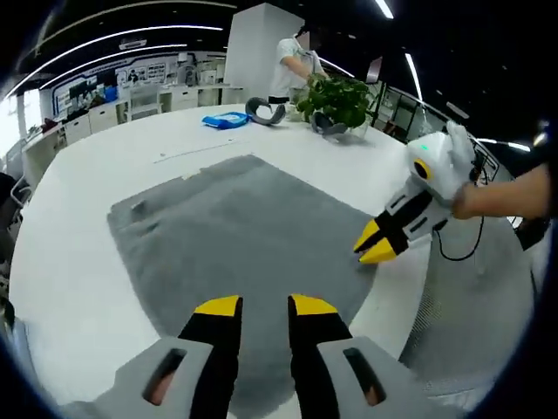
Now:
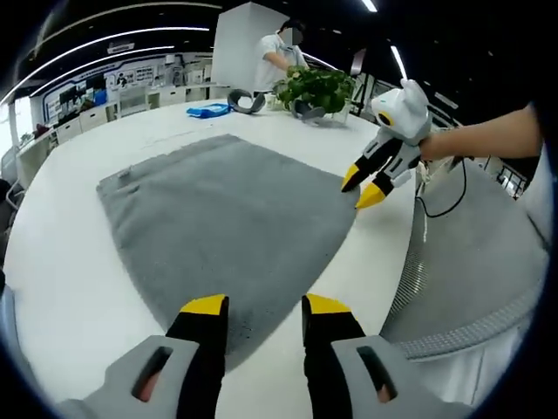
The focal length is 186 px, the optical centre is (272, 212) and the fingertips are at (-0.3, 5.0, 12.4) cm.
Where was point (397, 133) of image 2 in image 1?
[432, 189]
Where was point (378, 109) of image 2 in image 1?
[416, 156]
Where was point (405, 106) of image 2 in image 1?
[450, 157]
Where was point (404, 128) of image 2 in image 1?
[443, 185]
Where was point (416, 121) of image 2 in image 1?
[458, 178]
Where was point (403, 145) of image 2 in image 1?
[432, 201]
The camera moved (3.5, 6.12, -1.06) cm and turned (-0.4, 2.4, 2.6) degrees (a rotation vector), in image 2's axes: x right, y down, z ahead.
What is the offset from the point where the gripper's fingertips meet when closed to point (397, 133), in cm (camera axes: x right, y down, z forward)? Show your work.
Same point in image 1: (432, 189)
Lens distortion: too large to triangulate
Depth by eye ≈ 20.0 cm
Right of the camera ≈ 17.7 cm
Down from the camera ≈ -11.2 cm
From the fingertips = (right, down, depth) − fingertips = (17.7, -11.2, 20.0) − (-0.3, 5.0, 12.4) = (18.0, -16.2, 7.6) cm
Between the fingers? no
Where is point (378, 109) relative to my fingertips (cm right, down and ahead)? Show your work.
Same point in image 1: (416, 156)
Lens distortion: too large to triangulate
Depth by eye ≈ 18.9 cm
Right of the camera ≈ 14.3 cm
Down from the camera ≈ -13.7 cm
From the fingertips = (right, down, depth) − fingertips = (14.3, -13.7, 18.9) − (-0.3, 5.0, 12.4) = (14.6, -18.7, 6.5) cm
Between the fingers? no
